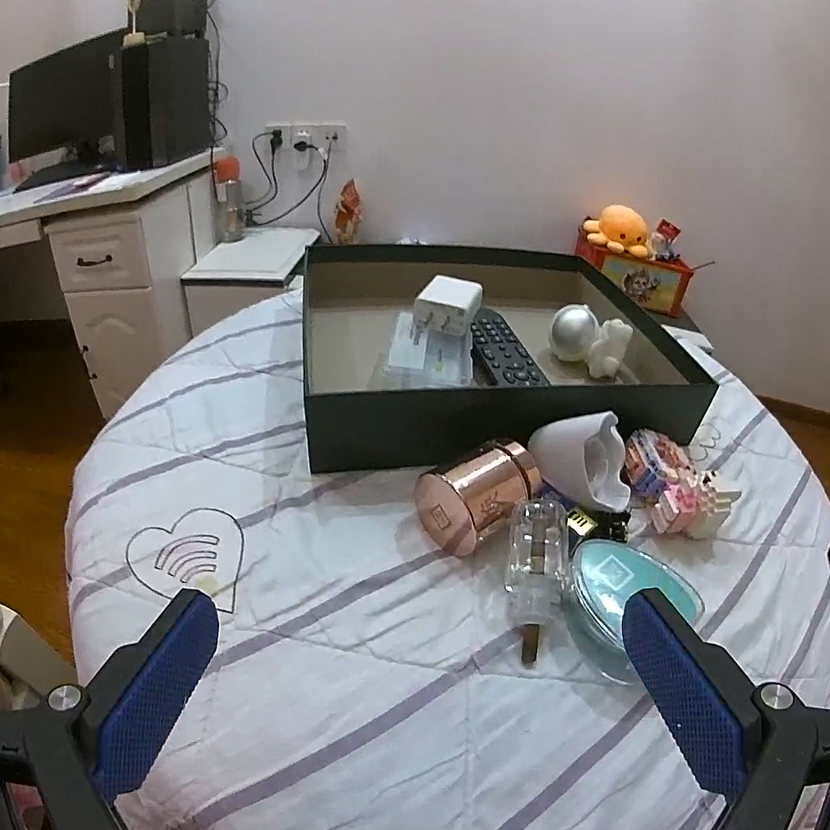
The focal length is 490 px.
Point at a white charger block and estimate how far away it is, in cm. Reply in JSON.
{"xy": [448, 303], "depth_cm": 33.2}
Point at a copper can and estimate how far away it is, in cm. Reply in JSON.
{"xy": [479, 492], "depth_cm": 22.8}
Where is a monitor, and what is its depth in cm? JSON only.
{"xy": [66, 107], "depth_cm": 93.7}
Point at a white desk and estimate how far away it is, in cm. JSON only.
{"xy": [55, 221], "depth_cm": 85.3}
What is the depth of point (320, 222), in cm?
140.1
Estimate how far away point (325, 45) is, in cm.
101.6
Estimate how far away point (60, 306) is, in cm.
158.8
